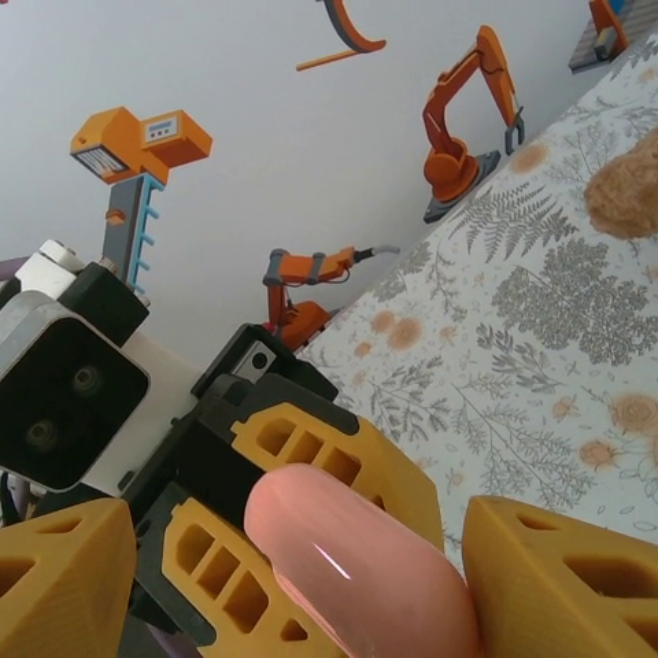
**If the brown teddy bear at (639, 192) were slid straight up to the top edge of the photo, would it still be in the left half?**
no

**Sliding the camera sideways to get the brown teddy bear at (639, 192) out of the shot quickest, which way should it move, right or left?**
left

